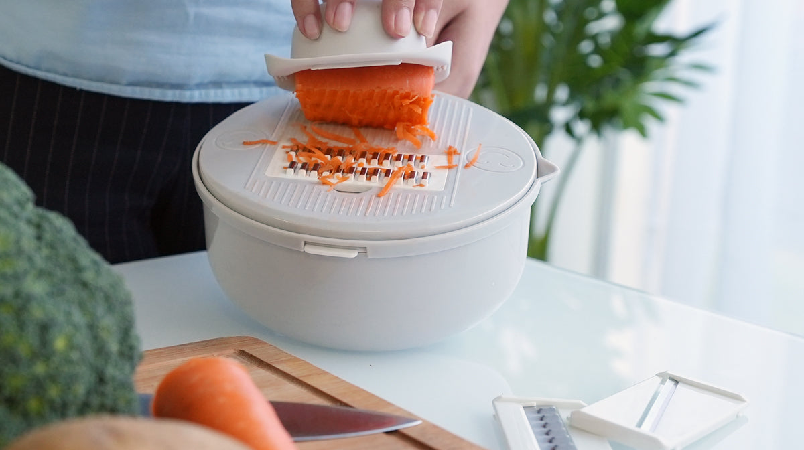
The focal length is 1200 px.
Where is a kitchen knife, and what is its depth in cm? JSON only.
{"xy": [325, 420], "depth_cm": 69.0}
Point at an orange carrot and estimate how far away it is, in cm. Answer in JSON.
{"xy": [367, 94], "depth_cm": 85.5}
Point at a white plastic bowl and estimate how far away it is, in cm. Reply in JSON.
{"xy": [370, 234], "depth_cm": 75.0}
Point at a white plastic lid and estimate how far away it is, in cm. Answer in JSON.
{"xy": [360, 199], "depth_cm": 77.6}
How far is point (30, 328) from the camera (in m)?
0.559
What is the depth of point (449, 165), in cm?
81.8
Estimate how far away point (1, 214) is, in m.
0.582
